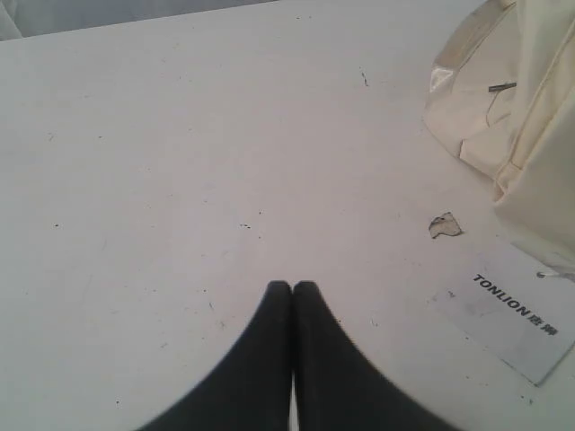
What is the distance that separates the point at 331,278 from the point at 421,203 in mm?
92

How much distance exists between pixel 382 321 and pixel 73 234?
231mm

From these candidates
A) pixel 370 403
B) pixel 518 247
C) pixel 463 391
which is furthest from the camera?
pixel 518 247

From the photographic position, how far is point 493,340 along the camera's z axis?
23.6 centimetres

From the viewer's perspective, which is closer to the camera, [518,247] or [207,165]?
[518,247]

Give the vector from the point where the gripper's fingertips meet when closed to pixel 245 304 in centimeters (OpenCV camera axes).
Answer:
(-2.6, 3.5, 14.9)

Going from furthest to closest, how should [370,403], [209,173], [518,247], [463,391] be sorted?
1. [209,173]
2. [518,247]
3. [463,391]
4. [370,403]

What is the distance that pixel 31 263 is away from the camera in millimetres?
313

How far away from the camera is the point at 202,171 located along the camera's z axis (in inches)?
14.65

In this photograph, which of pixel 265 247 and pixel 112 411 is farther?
pixel 265 247

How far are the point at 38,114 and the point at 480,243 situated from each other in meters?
0.45

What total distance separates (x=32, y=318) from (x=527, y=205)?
1.015 ft

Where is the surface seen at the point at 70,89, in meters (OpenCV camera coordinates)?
(-0.249, -0.122, 0.514)

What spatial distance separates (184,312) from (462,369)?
15.8 cm

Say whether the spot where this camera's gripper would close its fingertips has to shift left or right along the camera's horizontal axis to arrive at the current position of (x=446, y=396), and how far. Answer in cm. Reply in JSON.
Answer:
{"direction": "right", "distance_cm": 7.6}

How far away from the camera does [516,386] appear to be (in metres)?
0.22

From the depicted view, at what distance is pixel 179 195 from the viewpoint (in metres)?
0.35

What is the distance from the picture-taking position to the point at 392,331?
0.24m

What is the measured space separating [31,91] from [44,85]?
0.01 metres

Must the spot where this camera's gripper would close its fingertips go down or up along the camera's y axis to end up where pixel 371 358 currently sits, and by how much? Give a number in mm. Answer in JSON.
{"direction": "down", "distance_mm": 54}

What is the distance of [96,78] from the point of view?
20.82 inches

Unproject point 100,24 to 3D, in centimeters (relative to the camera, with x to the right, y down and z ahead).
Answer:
(-28.8, -26.4, 69.0)

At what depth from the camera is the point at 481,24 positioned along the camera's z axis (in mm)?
352

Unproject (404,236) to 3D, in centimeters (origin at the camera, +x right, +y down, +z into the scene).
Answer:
(7.9, 2.8, 29.5)

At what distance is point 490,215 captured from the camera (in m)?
0.30

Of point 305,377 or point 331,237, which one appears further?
point 331,237

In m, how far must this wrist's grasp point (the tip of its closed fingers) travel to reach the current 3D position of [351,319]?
0.14
